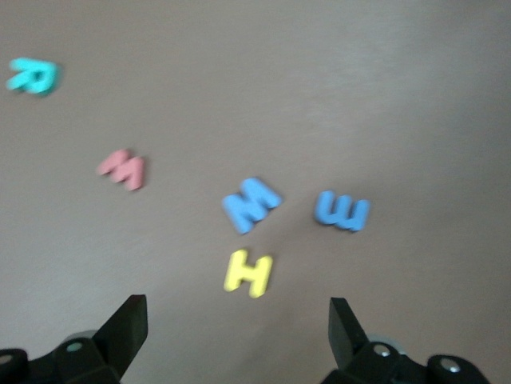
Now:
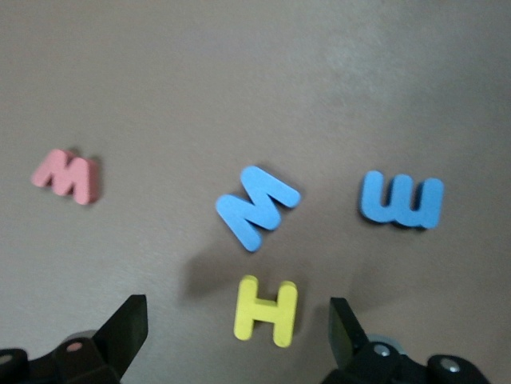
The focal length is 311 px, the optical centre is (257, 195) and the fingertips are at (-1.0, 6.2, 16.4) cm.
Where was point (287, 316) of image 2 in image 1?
[261, 277]
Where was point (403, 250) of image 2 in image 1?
[339, 244]
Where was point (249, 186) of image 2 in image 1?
[247, 191]
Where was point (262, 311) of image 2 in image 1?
[245, 273]
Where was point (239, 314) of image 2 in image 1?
[229, 274]
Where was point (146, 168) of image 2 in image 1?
[179, 169]
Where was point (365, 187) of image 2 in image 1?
[320, 200]
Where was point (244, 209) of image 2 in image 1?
[242, 205]
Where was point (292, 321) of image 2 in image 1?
[265, 281]
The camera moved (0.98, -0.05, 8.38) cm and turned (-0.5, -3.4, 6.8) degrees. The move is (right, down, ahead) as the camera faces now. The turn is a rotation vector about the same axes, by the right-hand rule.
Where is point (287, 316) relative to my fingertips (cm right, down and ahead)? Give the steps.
In image 1: (261, 277)
Lens distortion: small
With the camera's turn undone = (261, 277) rotated by (0.5, 3.4, -6.8) degrees = (289, 272)
Parallax in y = 272 − 316 = -44 px
Pixels from centre = 272 − 195 = 77 px
Depth = (focal length × move down − pixels from centre × move ahead) ÷ parallax = (311 × (-0.05) − 77 × 8.38) ÷ (-44) = (-15.55 − 645.26) ÷ (-44) = -660.81 ÷ (-44) = 15.0 cm
Right of the camera = (x − centre x) × depth ÷ focal length = (287 − 257) × 15.0 ÷ 311 = 1.4 cm
Down from the camera = (y − centre y) × depth ÷ focal length = (316 − 195) × 15.0 ÷ 311 = 5.8 cm
Offset = (right, down, depth) − fingertips = (1.4, 5.8, 15.0) − (-1.0, 6.2, 16.4) = (2.4, -0.4, -1.4) cm
Would the fingertips close on that exact spot? maybe
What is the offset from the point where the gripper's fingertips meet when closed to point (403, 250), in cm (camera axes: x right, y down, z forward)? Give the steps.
In image 1: (339, 244)
Lens distortion: small
With the camera's turn undone = (339, 244) rotated by (0.5, 3.4, -6.8) degrees = (364, 231)
Parallax in x = 364 − 403 = -39 px
Pixels from centre = 364 − 257 = 107 px
Depth = (focal length × move right − pixels from centre × move ahead) ÷ parallax = (311 × 0.98 − 107 × 8.38) ÷ (-39) = (304.78 − 896.66) ÷ (-39) = -591.88 ÷ (-39) = 15.2 cm
Right of the camera = (x − centre x) × depth ÷ focal length = (403 − 257) × 15.2 ÷ 311 = 7.1 cm
Down from the camera = (y − centre y) × depth ÷ focal length = (250 − 195) × 15.2 ÷ 311 = 2.7 cm
Offset = (right, down, depth) − fingertips = (7.1, 2.7, 15.2) − (-1.0, 6.2, 16.4) = (8.1, -3.5, -1.2) cm
Would the fingertips close on that exact spot? no
